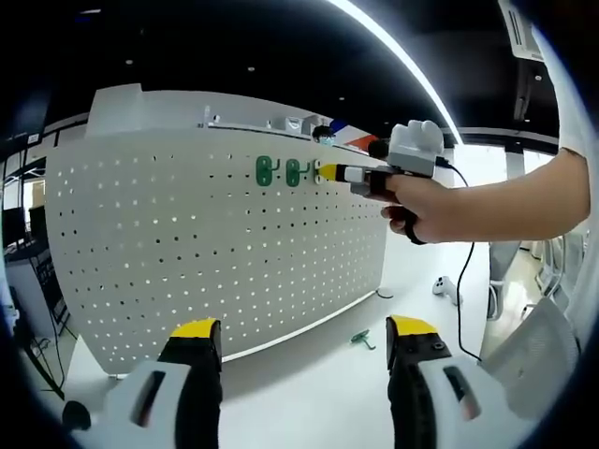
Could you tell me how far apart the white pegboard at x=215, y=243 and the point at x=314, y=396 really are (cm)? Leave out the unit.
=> 27.1
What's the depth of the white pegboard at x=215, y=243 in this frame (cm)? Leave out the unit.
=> 25.1
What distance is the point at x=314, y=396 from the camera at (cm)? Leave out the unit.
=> 21.9
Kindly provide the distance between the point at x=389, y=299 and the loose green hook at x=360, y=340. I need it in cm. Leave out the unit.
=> 19.9
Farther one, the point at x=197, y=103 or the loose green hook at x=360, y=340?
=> point at x=197, y=103
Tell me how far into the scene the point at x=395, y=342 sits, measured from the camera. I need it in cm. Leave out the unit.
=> 7.9
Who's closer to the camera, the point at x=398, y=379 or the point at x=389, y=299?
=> point at x=398, y=379
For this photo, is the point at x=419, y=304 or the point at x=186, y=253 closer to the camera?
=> point at x=186, y=253
